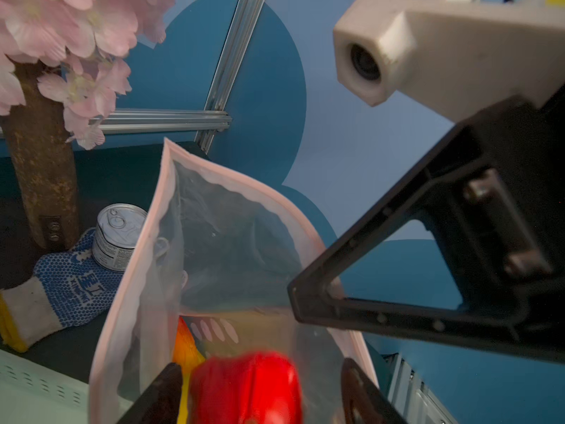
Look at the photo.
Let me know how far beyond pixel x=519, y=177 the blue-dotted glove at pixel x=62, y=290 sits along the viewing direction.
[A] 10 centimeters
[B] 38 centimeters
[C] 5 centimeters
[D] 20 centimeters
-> D
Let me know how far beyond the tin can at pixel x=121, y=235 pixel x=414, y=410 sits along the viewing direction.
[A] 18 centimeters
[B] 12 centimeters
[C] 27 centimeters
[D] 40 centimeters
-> A
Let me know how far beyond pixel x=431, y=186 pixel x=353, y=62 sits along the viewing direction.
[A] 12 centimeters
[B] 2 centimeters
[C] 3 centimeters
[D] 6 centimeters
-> C
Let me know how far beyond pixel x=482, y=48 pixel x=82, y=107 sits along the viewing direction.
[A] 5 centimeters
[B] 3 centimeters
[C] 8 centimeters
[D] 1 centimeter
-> C
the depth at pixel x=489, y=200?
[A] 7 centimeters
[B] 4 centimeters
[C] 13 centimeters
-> A
